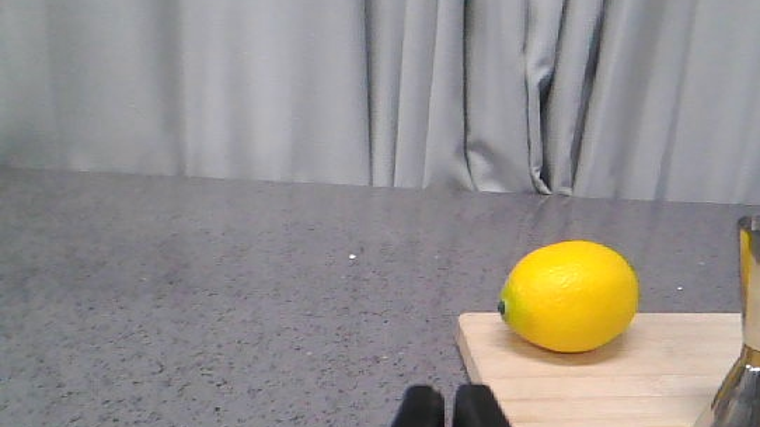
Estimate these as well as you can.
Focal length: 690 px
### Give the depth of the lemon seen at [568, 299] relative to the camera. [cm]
38.8 centimeters

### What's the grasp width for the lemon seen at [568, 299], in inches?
3.2 inches

